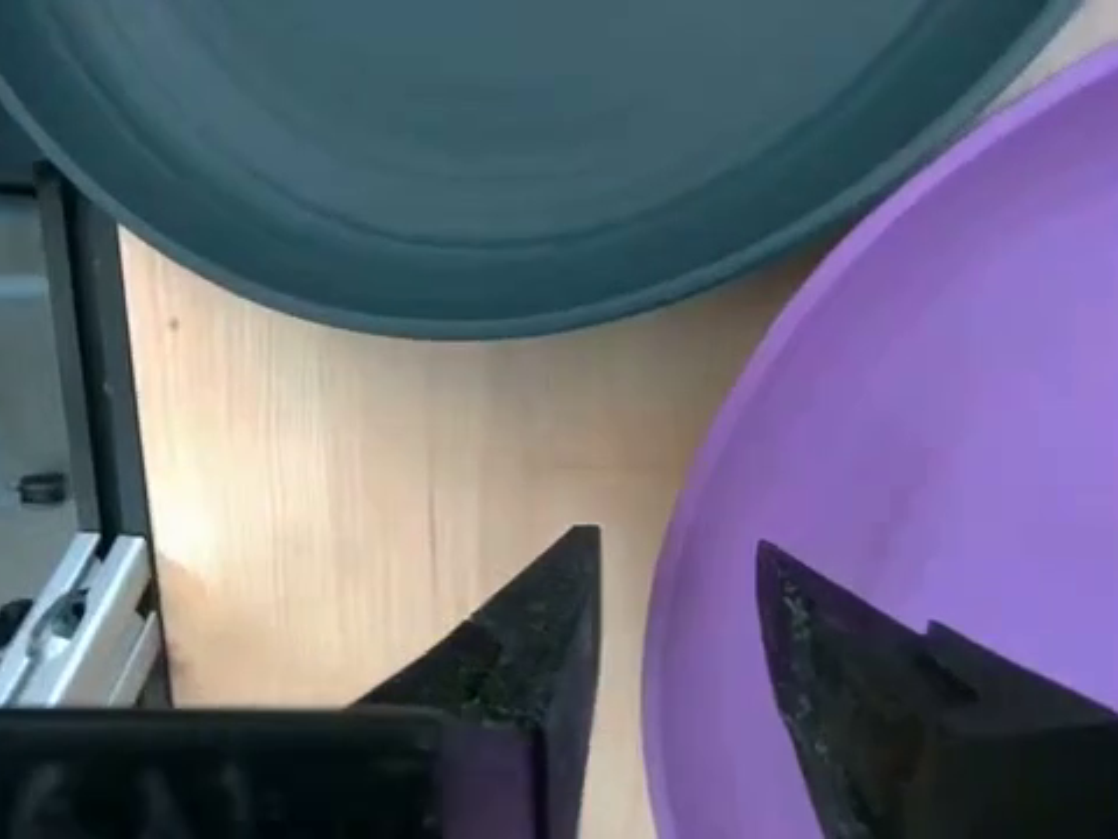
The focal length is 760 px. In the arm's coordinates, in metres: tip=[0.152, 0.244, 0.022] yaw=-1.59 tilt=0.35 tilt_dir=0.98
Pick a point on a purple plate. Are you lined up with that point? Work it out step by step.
Purple plate: at (1023, 434)
Spot straight below the gripper: (665, 552)
Error right in the picture ≈ 0.050 m
Error up in the picture ≈ 0.016 m
Picture right, in the arm's axes = (cos(yaw), sin(yaw)) = (cos(-1.59), sin(-1.59)) = (-0.019, -1.000)
Picture up, in the arm's axes = (-sin(yaw), cos(yaw)) = (1.000, -0.019)
Move = error right × picture right + error up × picture up = 0.050 × (-0.019, -1.000) + 0.016 × (1.000, -0.019) = (0.015, -0.050) m
Target = tip + move = (0.152, 0.244) + (0.015, -0.050) = (0.167, 0.194) m
Length of the move = √(0.015² + (-0.050)²) = 0.052 m
Lined up (within 0.02 m)? 0.052 ≥ 0.02, so no
